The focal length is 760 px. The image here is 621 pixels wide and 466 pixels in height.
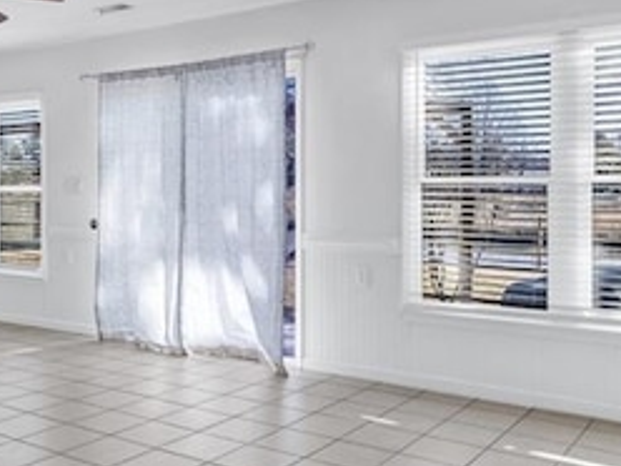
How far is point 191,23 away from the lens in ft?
18.7

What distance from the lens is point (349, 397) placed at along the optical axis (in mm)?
4638

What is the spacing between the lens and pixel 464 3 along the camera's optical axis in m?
4.58

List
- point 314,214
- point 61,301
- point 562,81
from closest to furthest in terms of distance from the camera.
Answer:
point 562,81
point 314,214
point 61,301

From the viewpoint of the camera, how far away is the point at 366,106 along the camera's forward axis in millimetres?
4953

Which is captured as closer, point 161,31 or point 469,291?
point 469,291

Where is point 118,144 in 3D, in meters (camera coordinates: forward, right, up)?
(5.98, -1.56, 0.72)

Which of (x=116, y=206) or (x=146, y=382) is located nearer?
(x=146, y=382)

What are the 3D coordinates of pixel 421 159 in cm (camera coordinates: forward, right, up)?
(483, 68, 47)

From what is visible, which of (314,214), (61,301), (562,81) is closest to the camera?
(562,81)

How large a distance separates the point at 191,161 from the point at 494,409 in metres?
2.72

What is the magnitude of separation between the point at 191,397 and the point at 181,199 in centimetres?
169

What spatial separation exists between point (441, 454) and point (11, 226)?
5.01 meters

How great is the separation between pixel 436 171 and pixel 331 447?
1909 mm

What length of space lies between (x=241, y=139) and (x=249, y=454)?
8.10 ft

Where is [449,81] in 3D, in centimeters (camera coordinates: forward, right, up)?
(474, 83, 94)

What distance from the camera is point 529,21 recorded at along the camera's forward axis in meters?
4.38

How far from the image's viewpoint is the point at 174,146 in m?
5.69

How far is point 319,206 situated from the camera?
203 inches

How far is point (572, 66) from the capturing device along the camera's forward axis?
4.30 m

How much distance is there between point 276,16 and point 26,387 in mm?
2996

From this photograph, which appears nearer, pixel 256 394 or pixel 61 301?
pixel 256 394

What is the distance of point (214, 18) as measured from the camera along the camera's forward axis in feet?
18.3
